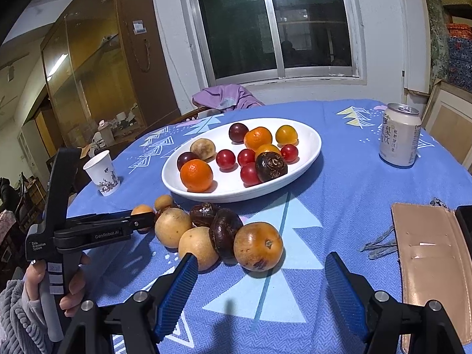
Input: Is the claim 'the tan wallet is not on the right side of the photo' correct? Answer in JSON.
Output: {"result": "no"}
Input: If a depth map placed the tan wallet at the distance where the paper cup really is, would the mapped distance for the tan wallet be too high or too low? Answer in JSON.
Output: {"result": "too high"}
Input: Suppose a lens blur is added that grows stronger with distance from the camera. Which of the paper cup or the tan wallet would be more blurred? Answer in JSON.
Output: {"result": "the paper cup"}
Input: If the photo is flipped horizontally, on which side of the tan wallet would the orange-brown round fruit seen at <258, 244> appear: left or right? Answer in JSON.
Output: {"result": "right"}
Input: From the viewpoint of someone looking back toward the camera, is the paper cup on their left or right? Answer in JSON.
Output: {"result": "right"}
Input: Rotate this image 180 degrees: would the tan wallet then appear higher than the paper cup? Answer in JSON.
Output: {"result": "yes"}
